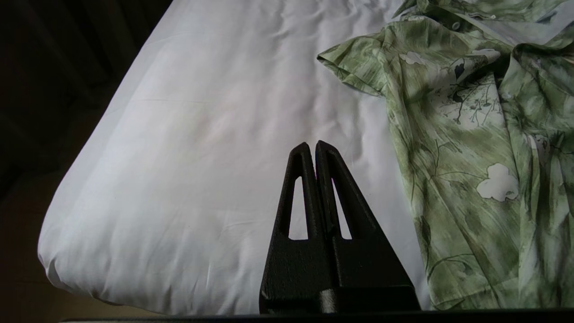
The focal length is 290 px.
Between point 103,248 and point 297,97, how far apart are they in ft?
0.907

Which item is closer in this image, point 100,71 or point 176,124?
point 176,124

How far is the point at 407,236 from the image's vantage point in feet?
0.957

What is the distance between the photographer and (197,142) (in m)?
0.324

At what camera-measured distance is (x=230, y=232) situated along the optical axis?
0.880 ft

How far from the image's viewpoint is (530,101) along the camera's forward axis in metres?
0.398

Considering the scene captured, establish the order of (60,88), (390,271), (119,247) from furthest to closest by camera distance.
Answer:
(60,88) → (119,247) → (390,271)

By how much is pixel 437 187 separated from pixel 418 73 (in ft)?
0.543

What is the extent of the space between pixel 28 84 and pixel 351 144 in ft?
3.270

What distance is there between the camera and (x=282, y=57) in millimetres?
449

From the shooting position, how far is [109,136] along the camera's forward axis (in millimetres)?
315

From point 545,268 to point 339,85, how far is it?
31.1 cm

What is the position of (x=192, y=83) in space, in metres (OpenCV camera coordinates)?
(-0.119, -0.108, 0.380)

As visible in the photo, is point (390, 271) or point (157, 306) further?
point (157, 306)

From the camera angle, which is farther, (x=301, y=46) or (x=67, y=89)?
(x=67, y=89)

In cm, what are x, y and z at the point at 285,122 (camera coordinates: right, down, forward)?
(0.2, -5.4, 36.1)

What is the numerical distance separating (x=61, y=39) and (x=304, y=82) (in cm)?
99.7

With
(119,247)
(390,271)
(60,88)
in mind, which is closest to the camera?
(390,271)

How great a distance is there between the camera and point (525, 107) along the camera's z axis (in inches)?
15.66

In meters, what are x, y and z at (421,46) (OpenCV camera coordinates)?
(0.210, -0.183, 0.442)

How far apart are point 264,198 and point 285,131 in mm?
96

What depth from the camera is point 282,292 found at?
69 mm

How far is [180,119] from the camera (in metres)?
0.341
